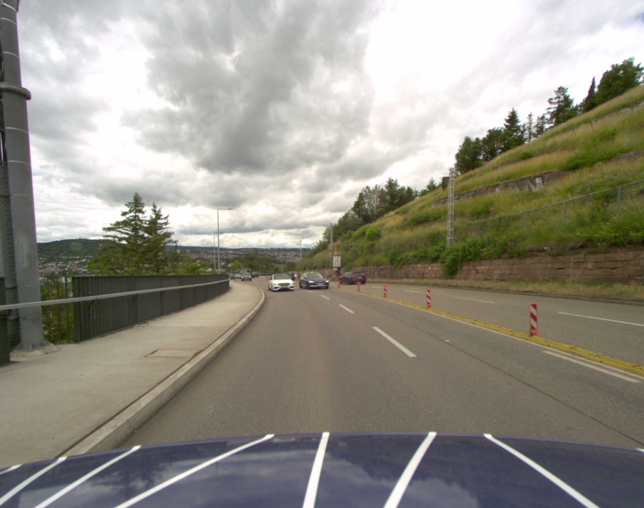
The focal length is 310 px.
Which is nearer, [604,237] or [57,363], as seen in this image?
[57,363]

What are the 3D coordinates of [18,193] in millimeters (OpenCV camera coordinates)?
(-4823, -946, 5176)

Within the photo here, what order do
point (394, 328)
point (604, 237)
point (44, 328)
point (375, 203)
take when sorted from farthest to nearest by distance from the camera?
point (375, 203), point (604, 237), point (394, 328), point (44, 328)

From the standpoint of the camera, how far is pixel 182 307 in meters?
11.6

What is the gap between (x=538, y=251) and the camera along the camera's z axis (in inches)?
608

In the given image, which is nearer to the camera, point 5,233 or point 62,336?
point 5,233

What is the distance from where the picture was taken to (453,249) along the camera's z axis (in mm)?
23080

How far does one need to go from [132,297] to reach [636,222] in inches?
660

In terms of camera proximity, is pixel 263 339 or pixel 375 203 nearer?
pixel 263 339

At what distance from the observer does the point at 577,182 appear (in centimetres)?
2112

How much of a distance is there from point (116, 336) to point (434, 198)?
40241 mm

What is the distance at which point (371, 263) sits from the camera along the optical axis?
3712 cm

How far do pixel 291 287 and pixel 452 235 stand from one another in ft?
43.7

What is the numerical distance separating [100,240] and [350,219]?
175ft

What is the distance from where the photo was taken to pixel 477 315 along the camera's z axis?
10.3 metres

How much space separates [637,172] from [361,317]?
17.5 m

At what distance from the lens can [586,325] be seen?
8.00 meters

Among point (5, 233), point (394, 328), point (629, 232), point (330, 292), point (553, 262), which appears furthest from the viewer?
point (330, 292)

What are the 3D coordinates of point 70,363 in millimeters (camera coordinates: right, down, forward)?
(-4250, 1862, 5298)

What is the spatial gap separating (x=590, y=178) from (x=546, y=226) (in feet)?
18.8

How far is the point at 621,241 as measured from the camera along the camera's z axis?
1151cm

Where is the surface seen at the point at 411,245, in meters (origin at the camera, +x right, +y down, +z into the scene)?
(8.77, -0.77, 30.72)

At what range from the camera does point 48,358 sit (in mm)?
5346
